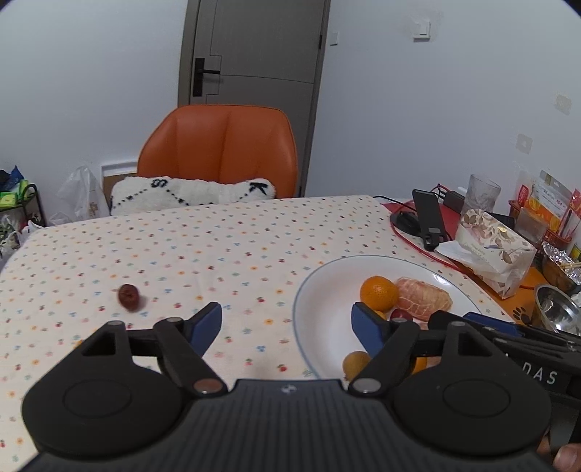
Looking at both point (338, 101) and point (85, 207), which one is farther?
point (338, 101)

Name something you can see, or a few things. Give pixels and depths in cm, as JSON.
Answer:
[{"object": "counter", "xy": [182, 247], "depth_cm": 34.1}, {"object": "orange chair", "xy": [218, 149], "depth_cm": 73.3}]

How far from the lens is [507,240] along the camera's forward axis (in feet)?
1.02

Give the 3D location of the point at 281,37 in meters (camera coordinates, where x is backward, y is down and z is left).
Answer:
(-1.279, -1.230, 0.042)

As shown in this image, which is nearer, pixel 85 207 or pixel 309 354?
pixel 309 354

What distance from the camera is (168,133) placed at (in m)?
0.68

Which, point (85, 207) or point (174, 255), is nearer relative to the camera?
point (174, 255)

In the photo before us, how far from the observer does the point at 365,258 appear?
0.969 ft

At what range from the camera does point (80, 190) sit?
109.2 centimetres

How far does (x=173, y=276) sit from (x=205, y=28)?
150.6cm

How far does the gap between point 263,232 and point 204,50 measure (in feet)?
4.53

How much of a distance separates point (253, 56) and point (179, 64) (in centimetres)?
42.9

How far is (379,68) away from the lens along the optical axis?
1.03 m

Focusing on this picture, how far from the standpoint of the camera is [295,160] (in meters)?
0.66

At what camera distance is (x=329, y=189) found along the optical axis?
161.1 centimetres

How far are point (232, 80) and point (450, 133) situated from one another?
119.1 cm

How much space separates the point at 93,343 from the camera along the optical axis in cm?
7.2

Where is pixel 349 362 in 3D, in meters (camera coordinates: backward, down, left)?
(-0.195, 0.094, -0.048)
